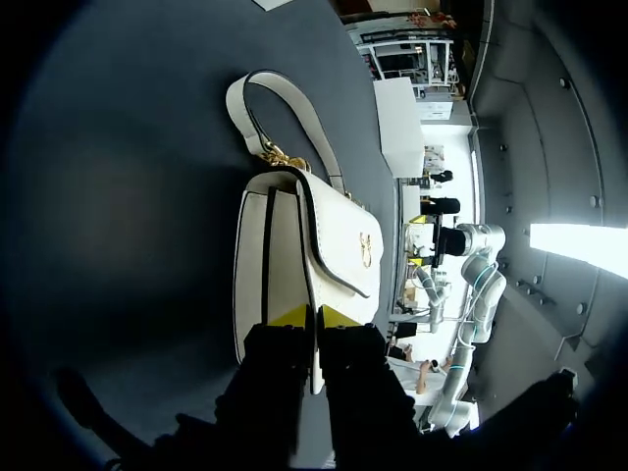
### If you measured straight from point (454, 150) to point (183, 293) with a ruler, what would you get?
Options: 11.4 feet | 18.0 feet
18.0 feet

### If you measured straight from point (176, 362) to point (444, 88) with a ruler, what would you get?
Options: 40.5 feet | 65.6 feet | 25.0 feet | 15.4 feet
15.4 feet

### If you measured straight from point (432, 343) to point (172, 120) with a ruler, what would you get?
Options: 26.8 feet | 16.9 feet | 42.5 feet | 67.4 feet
16.9 feet

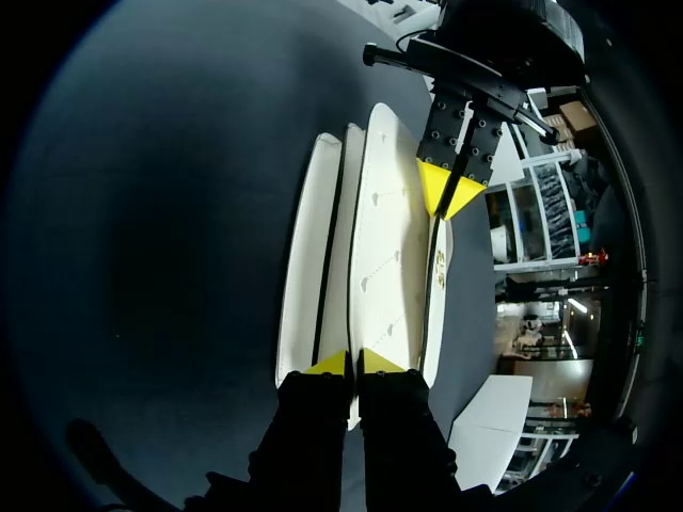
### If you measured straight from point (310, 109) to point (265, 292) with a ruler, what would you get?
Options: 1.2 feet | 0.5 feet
0.5 feet

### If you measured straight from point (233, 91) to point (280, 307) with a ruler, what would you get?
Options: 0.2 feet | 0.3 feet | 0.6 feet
0.6 feet

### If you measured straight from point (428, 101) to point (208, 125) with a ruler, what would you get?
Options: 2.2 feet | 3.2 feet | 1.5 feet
1.5 feet

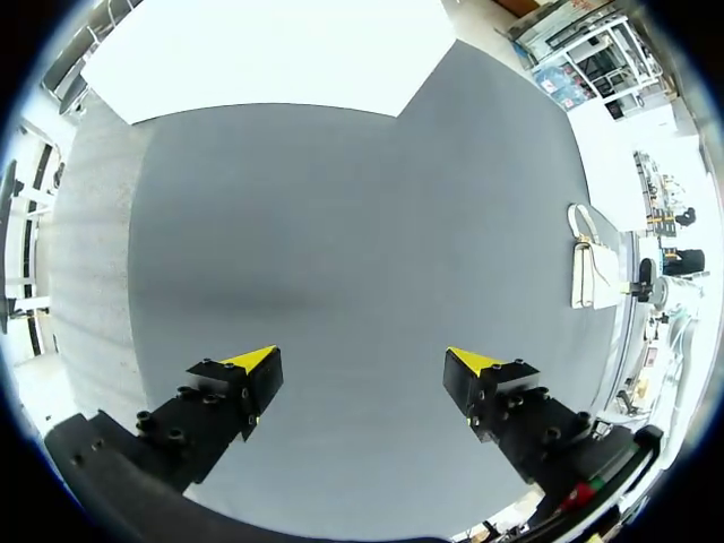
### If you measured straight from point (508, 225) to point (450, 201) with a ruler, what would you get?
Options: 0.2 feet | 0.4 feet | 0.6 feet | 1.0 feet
0.4 feet

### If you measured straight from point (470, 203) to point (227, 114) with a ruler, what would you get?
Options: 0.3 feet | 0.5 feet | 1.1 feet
1.1 feet

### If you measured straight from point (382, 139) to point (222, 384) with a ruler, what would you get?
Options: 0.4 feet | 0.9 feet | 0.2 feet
0.9 feet

